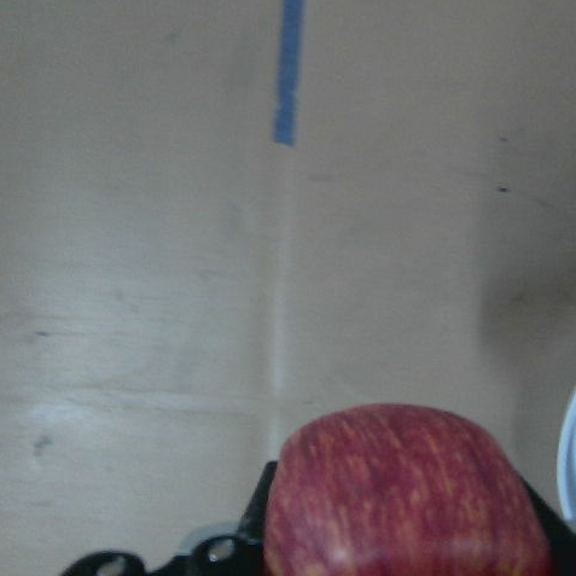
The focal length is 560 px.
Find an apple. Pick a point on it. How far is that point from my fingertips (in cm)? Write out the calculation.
Where the fingertips would meet: pixel (388, 489), depth ≈ 16.0 cm
Apple: pixel (385, 490), depth ≈ 12.2 cm
Forward = object depth - fingertip depth = 12.2 - 16.0 = -3.8 cm
Right of the fingertips ≈ -0.3 cm
Down from the fingertips ≈ -1.4 cm
Total distance = √(forward² + right² + down²) = √((-3.8)² + (-0.3)² + (-1.4)²) = 4.1 cm
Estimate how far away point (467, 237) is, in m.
0.275
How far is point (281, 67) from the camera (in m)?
0.261
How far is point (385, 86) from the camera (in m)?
0.263
